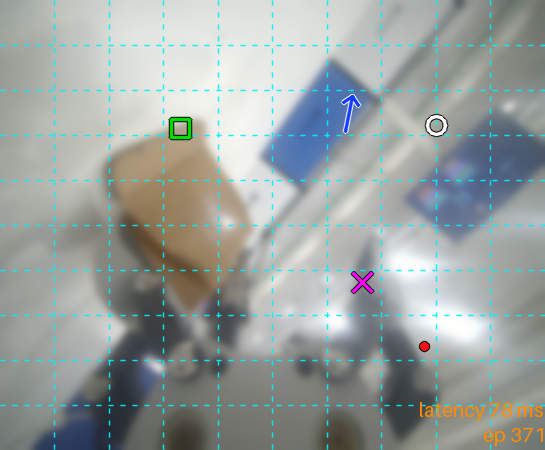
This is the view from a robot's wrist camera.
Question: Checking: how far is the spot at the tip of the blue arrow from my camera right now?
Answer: 2.55 m.

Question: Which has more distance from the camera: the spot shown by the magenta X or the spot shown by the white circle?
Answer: The spot shown by the white circle.

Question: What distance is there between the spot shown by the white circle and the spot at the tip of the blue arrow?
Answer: 2.06 m.

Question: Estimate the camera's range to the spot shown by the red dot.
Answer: 3.82 m.

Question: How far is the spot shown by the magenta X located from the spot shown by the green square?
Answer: 0.13 m.

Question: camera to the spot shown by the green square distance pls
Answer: 0.12 m.

